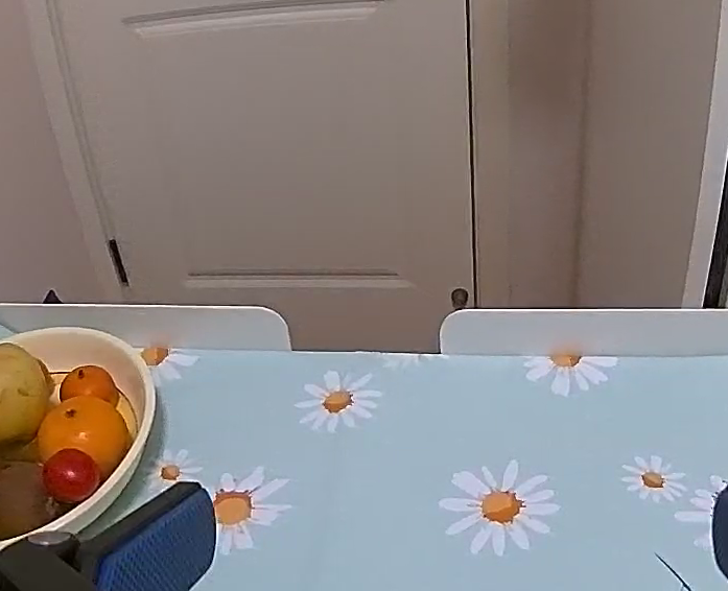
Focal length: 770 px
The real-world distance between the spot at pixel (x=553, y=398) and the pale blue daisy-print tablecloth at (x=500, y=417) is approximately 0.04 meters.
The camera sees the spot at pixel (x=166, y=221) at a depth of 1.56 meters.
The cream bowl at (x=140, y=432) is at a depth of 0.44 meters.
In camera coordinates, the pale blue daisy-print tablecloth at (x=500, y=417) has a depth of 0.47 meters.
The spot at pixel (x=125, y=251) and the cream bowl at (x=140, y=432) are 1.25 meters apart.
